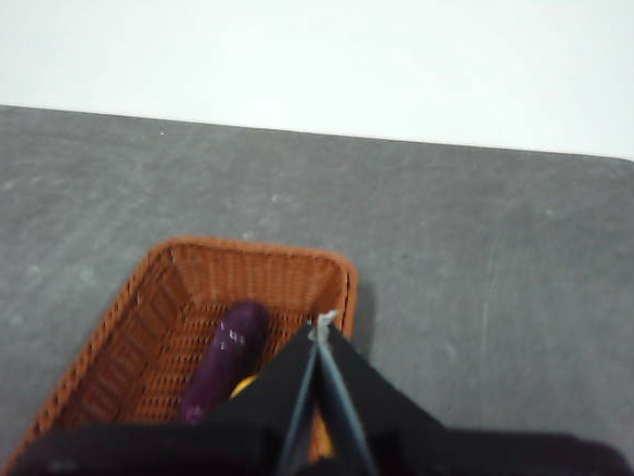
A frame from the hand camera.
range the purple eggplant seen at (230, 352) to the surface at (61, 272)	24.5 cm.
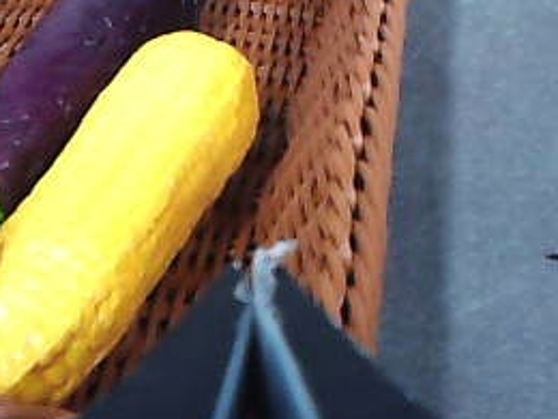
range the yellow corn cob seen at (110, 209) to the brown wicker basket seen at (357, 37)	8.6 cm.
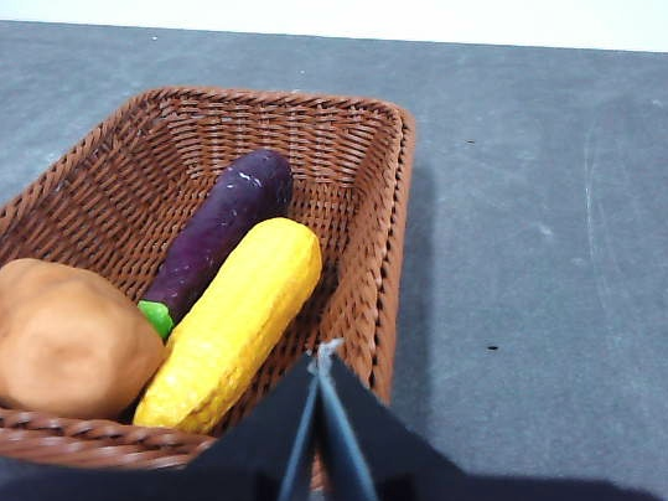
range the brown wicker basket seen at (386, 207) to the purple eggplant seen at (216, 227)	8.8 cm.
